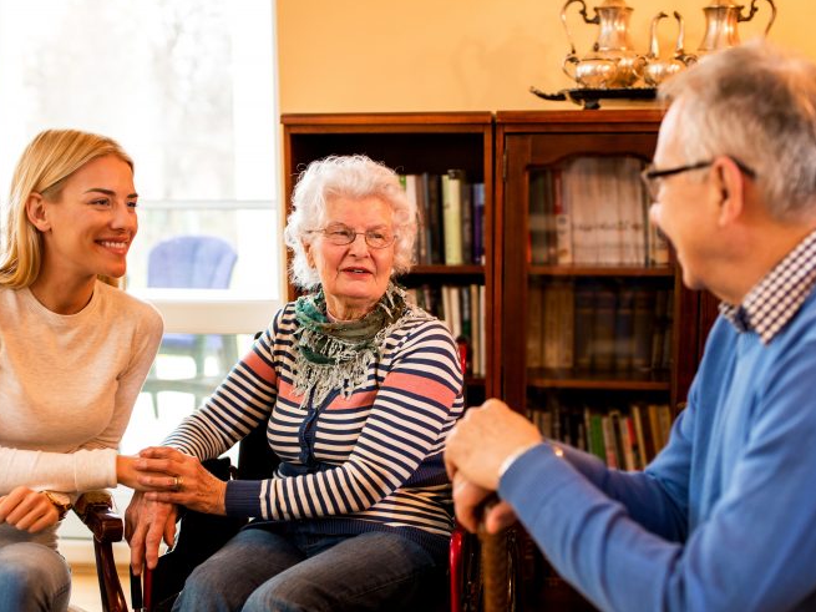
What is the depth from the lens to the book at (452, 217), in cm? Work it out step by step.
Edge pixels: (451, 170), (454, 265)
Real size parallel to the image plane ≈ 24.6 cm
Size in pixels = √((454 - 451)² + (265 - 170)²) = 95 px
Focal length ≈ 1180 px
Depth = focal length · real size / size in pixels = 1180 · 24.6 / 95 = 305.6 cm
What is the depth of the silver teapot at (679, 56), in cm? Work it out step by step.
Edge pixels: (658, 13), (658, 87)
Real size parallel to the image plane ≈ 19.0 cm
Size in pixels = 87 - 13 = 74 px
Depth = focal length · real size / size in pixels = 1180 · 19.0 / 74 = 303.0 cm
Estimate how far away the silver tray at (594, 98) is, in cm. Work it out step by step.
Edge pixels: (531, 92), (657, 92)
Real size parallel to the image plane ≈ 32.1 cm
Size in pixels = 657 - 531 = 126 px
Depth = focal length · real size / size in pixels = 1180 · 32.1 / 126 = 300.6 cm
